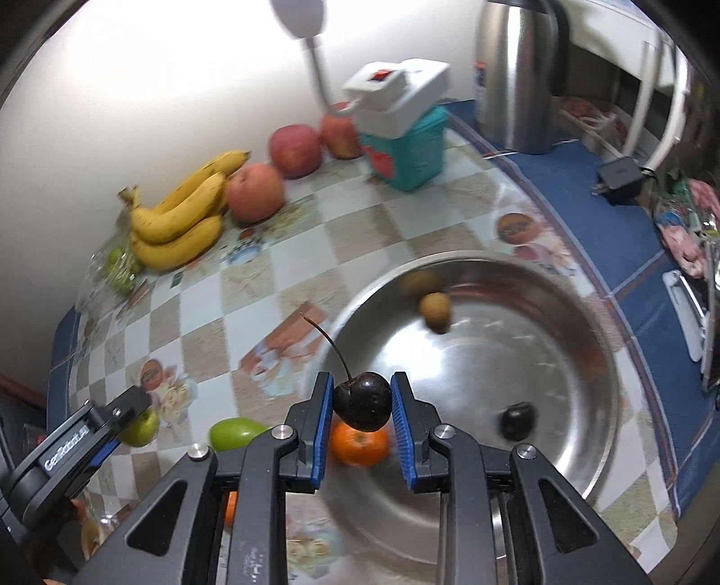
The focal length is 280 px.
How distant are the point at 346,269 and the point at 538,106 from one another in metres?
0.320

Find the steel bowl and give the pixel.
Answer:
(585, 432)

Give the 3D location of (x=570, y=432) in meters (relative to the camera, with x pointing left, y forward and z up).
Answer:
(-0.161, 0.148, -0.093)

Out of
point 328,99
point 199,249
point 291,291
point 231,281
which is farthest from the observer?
point 199,249

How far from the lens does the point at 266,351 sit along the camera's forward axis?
236mm

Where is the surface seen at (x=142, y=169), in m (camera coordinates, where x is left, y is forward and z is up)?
(0.345, 0.297, 0.223)

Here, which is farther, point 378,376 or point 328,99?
point 328,99

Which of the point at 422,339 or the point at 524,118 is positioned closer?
the point at 422,339

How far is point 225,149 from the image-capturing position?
32.6 centimetres

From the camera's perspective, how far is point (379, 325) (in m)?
0.211

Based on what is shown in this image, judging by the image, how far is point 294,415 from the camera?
0.088 metres

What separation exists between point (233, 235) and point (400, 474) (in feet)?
1.038

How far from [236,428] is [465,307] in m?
0.203

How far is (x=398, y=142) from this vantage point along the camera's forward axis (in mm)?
217

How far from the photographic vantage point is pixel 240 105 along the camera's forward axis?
286 millimetres

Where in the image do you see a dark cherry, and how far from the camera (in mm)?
(362, 401), 112 mm

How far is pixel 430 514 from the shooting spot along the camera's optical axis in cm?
15.3

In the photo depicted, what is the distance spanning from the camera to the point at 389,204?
0.903 feet

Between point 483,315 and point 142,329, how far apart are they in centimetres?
40.1
